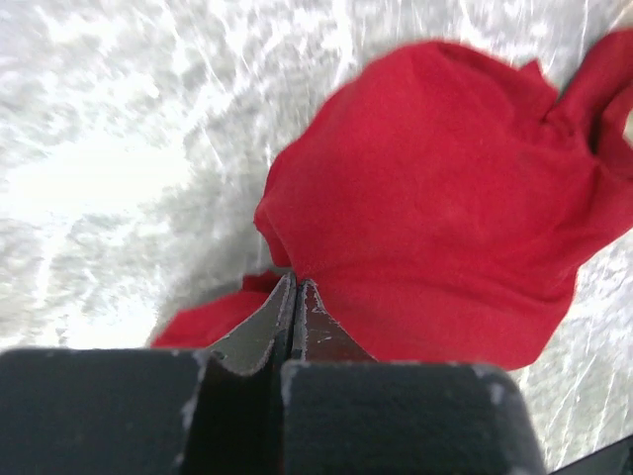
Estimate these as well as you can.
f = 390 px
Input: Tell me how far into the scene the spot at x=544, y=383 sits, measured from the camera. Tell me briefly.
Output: Close to 396 mm.
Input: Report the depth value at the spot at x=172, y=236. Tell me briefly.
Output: Estimated at 272 mm.
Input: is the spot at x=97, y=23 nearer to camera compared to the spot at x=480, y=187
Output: Yep.
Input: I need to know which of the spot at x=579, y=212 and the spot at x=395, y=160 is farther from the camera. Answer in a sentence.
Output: My answer is the spot at x=579, y=212.
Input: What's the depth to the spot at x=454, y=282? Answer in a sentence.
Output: It's roughly 331 mm from the lens.
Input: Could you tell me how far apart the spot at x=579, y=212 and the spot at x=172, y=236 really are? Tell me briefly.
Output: Close to 352 mm.
